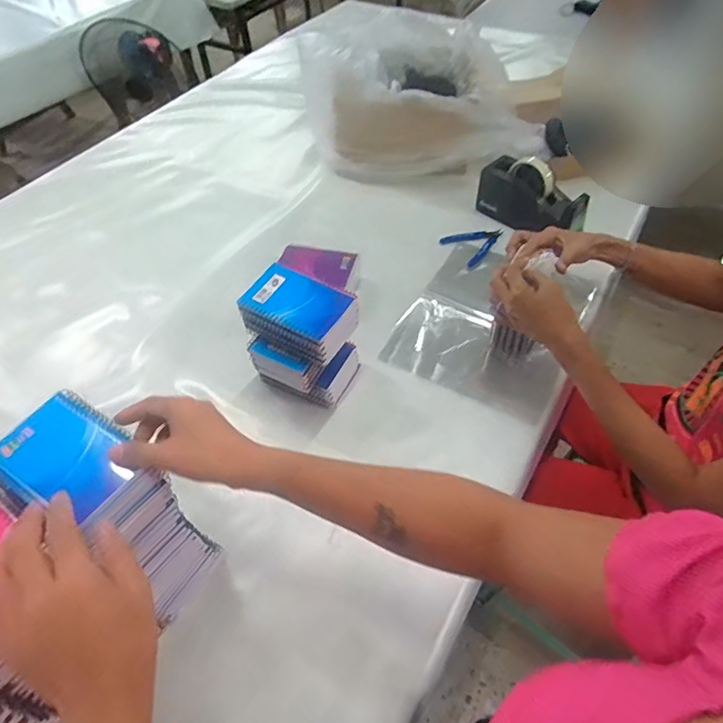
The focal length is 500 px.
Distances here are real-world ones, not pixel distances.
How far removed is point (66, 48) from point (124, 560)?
229.4 cm

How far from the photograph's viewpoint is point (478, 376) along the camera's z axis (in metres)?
0.877

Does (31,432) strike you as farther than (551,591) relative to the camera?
Yes

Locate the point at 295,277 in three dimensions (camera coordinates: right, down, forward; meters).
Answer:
(-0.089, -0.112, 0.670)

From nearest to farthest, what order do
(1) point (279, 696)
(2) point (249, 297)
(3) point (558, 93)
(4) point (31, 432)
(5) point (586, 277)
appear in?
1. (4) point (31, 432)
2. (1) point (279, 696)
3. (2) point (249, 297)
4. (5) point (586, 277)
5. (3) point (558, 93)

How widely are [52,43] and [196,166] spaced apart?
49.73 inches

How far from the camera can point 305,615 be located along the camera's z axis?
580 millimetres

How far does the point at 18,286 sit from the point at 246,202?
1.705 ft

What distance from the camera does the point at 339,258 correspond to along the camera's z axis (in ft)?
2.862

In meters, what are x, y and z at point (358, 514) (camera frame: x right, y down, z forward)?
(-0.003, 0.130, 0.426)

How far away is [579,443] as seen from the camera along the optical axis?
968 mm

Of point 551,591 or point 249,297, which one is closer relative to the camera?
point 551,591

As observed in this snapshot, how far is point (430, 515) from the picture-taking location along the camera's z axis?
41.1 cm

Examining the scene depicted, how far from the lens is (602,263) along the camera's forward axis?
82.2cm

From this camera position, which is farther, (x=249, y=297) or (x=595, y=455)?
(x=595, y=455)

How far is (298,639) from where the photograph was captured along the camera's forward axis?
56.6cm

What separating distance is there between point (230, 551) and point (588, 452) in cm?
69.7

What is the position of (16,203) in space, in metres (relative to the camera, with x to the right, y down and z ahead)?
(-0.822, -0.377, 1.192)

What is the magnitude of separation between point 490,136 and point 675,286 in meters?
0.464

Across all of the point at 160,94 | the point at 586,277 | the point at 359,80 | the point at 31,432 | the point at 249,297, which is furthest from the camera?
the point at 160,94

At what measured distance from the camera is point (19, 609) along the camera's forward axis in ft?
1.043

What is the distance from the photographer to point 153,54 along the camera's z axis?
1.943 meters

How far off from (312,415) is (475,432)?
244 mm
